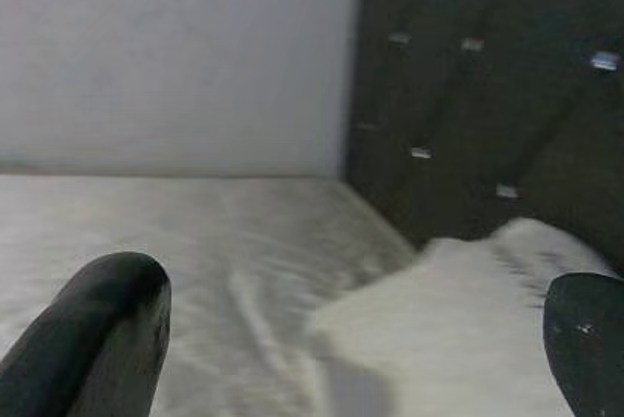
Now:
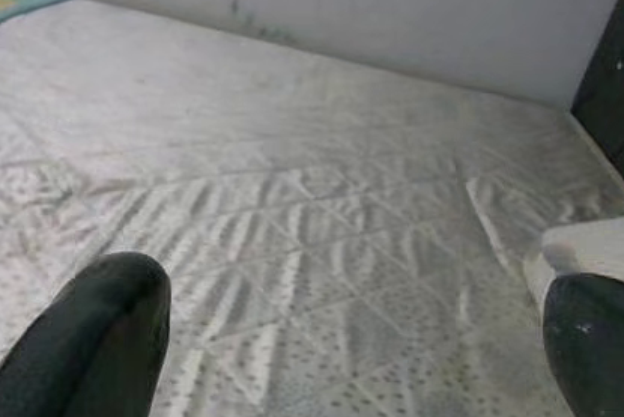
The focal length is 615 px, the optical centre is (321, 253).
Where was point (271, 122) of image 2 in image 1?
out of view
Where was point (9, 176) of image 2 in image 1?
out of view
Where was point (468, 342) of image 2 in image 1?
out of view
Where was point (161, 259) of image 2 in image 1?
out of view
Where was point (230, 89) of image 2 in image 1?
out of view
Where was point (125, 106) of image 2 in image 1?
out of view
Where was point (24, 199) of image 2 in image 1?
out of view
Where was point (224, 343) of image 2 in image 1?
out of view
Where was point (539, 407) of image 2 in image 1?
out of view
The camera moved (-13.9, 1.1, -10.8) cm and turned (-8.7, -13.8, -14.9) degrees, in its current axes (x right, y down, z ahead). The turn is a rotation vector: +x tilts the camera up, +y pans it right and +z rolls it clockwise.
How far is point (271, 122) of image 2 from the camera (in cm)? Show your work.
Same point in image 1: out of view, so can't triangulate
Depth by eye ≈ 100.8 cm
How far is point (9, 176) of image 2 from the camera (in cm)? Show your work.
Same point in image 1: out of view, so can't triangulate
Depth by eye ≈ 71.7 cm
